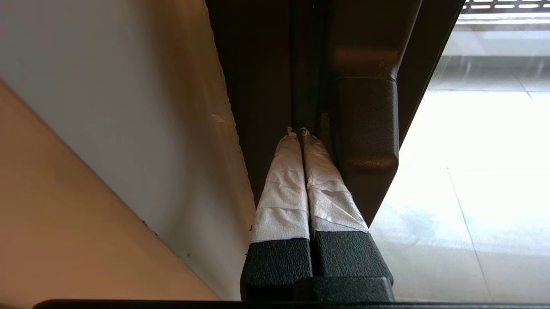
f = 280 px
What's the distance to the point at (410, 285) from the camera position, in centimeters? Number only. 109
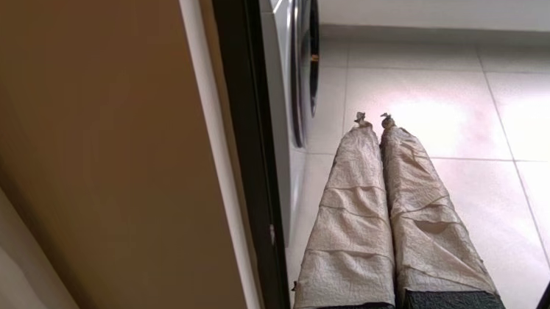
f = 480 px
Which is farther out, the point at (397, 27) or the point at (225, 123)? point at (397, 27)
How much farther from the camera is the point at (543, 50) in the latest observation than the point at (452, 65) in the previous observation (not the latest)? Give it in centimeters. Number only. 35
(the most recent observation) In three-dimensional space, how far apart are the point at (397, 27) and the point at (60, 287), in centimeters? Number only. 191
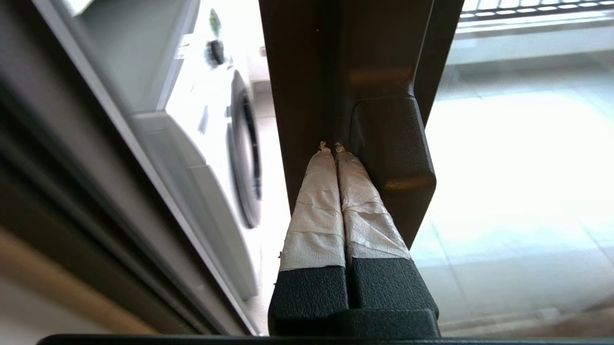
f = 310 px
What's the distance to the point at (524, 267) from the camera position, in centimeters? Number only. 122
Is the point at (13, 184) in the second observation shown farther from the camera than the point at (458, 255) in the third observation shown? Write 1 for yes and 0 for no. 0
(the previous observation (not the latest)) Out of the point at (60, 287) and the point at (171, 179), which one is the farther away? point at (60, 287)
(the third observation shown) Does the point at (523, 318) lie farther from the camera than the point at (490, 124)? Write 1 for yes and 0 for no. 0
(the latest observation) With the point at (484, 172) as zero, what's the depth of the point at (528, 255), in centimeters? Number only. -27
